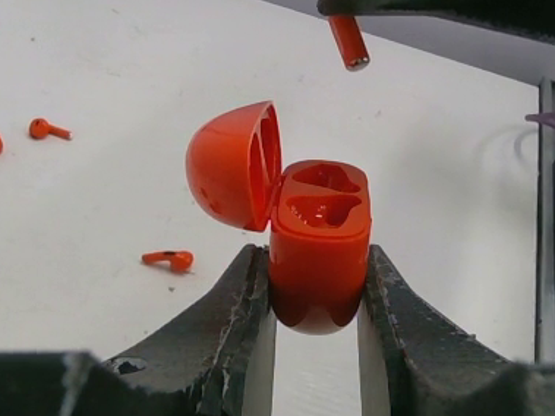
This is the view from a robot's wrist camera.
What's the range from the camera to the point at 75,117? Reply in plain English. Approximately 19.5 inches.
Along the optical axis, what's the offset from the point at 317,194 to the point at 189,265? Reply in plain English. 10.3 inches more distance.
Let me know the depth of the point at 186,195. Reply in plain English. That's 17.4 inches.
